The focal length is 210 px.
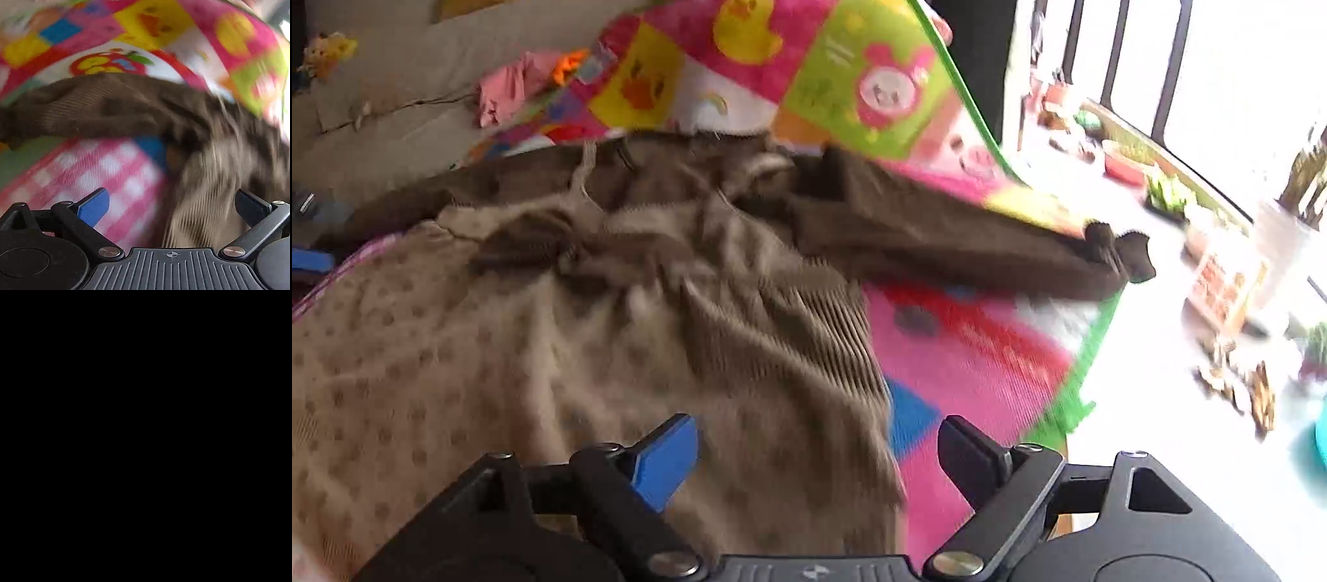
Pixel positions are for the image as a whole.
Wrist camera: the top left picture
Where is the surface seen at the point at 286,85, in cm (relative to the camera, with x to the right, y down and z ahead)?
(50.4, -21.5, 61.2)

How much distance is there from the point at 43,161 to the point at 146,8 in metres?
0.607

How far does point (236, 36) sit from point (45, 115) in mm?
566

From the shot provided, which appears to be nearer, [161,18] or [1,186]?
[1,186]

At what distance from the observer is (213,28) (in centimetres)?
52.6

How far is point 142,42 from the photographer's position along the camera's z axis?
1.362 ft

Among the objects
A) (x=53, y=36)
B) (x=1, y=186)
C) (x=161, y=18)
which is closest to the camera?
(x=1, y=186)

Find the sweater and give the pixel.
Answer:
[212,178]

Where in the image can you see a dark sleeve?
[80, 114]

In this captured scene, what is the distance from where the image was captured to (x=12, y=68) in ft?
1.165

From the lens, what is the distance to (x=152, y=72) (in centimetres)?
33.1

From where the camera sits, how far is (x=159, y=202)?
7.52 inches

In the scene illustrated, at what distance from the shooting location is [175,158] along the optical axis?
0.771 ft

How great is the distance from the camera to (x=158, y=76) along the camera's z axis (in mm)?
331

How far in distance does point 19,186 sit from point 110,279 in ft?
0.496

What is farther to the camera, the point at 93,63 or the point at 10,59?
the point at 10,59

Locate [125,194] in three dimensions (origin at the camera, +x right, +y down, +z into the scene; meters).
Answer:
(-0.017, 0.044, 0.183)

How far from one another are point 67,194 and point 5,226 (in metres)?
0.092

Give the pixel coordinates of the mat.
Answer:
(153, 17)

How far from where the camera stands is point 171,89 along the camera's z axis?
11.67 inches
